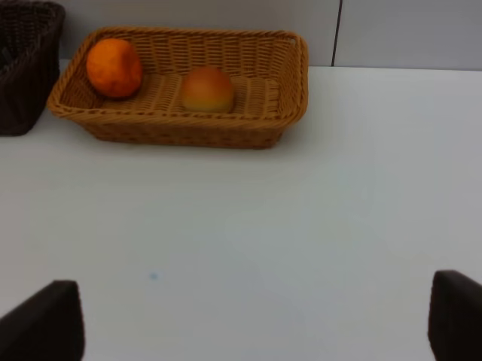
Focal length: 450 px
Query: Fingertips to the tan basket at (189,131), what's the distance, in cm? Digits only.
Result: 40.7
